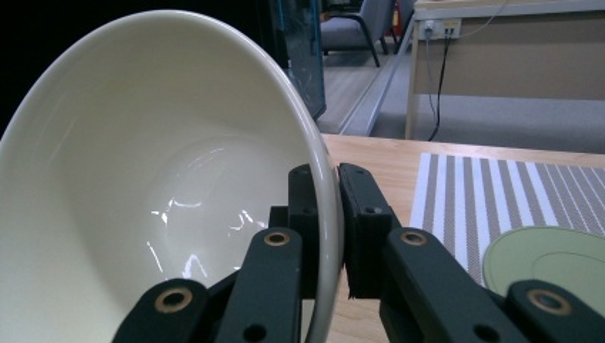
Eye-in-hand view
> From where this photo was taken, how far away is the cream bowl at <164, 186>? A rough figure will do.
18 cm
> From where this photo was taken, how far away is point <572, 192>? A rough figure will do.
37 cm
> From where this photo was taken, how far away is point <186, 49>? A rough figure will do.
13 cm
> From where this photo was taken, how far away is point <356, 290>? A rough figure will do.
8 cm
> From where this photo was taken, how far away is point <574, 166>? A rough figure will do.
41 cm
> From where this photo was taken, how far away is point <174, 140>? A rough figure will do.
18 cm
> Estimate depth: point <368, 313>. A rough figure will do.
27 cm
